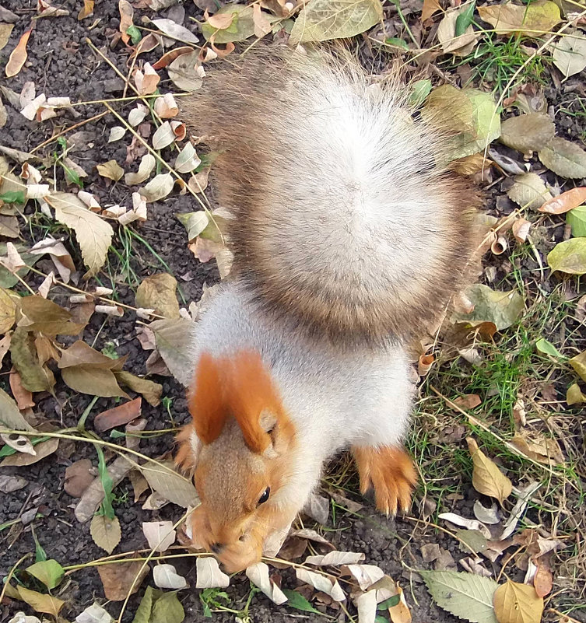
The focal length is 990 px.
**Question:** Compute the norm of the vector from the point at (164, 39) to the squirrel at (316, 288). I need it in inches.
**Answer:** 10.9 inches

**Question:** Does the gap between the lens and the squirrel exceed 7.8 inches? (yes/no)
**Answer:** yes

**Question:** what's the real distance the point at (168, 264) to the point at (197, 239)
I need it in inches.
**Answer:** 0.9 inches

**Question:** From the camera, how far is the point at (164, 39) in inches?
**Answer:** 24.5 inches

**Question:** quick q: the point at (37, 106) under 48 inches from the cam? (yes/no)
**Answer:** yes

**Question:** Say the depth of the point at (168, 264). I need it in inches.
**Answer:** 23.0 inches

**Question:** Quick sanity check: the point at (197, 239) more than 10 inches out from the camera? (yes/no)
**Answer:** yes

